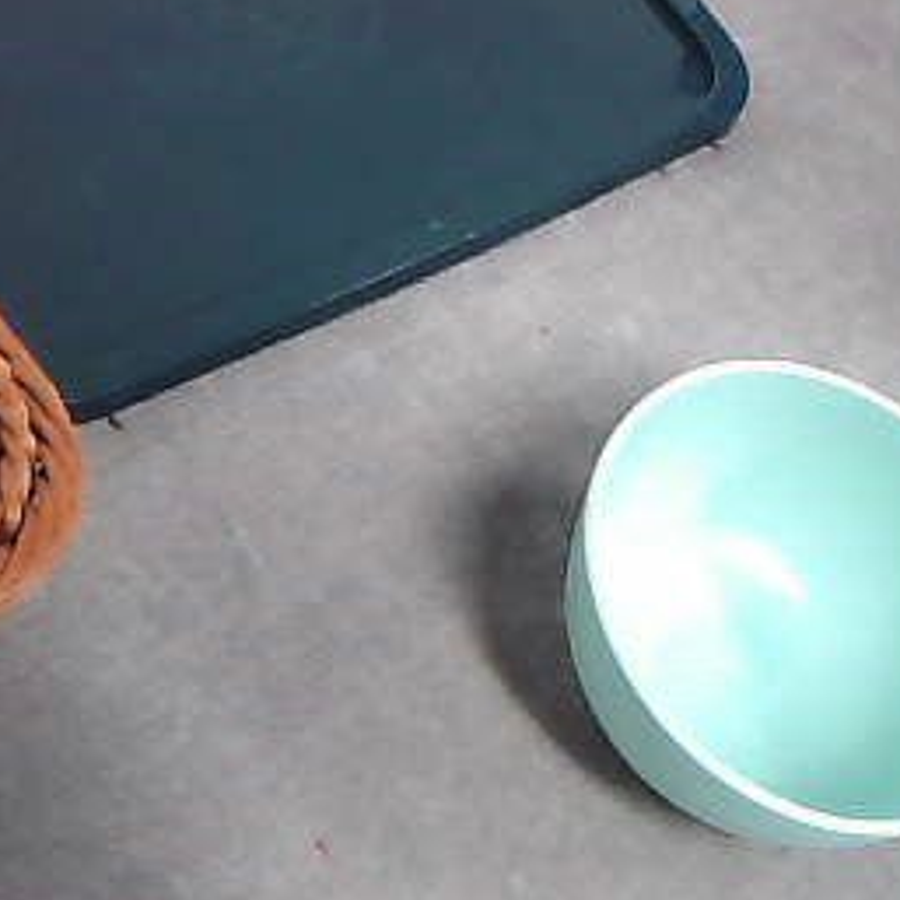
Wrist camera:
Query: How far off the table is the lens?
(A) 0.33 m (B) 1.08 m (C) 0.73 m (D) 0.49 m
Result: (A)
